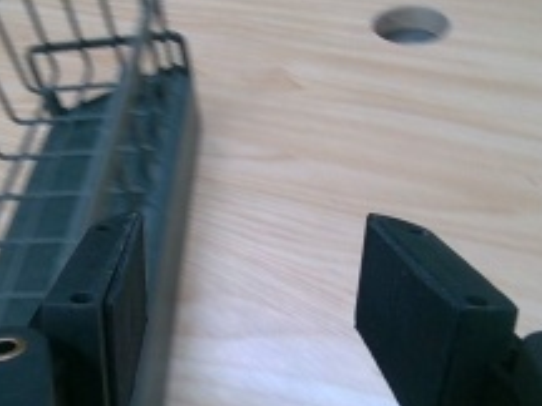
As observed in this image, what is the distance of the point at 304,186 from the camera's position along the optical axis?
29.0cm

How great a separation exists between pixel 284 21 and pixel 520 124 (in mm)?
181

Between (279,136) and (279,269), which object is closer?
(279,269)

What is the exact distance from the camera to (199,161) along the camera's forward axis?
31.0 centimetres

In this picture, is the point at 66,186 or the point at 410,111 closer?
the point at 66,186

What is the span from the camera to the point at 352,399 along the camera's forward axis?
0.684ft

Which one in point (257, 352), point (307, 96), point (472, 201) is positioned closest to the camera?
point (257, 352)

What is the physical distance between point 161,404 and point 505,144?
220 mm

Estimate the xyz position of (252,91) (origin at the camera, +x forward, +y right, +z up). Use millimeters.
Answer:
(352, -13, 70)

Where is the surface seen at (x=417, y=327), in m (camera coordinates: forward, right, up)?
(0.083, 0.022, -0.019)

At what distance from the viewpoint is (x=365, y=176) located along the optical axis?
29.2 centimetres

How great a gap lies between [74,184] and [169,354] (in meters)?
0.101

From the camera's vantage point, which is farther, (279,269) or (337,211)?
(337,211)

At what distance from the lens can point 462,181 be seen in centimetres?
28.6

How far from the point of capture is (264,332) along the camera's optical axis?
23.1 cm

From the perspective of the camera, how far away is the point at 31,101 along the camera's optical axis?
36.2 cm

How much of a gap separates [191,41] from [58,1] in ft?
0.494

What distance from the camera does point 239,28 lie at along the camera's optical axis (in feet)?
1.336

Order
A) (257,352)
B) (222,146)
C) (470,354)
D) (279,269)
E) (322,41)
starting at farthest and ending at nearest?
(322,41) > (222,146) > (279,269) > (257,352) > (470,354)

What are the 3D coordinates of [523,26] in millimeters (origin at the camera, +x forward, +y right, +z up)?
(378, 160, 113)

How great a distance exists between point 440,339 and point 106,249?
0.052 m

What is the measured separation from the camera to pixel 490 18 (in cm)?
38.8
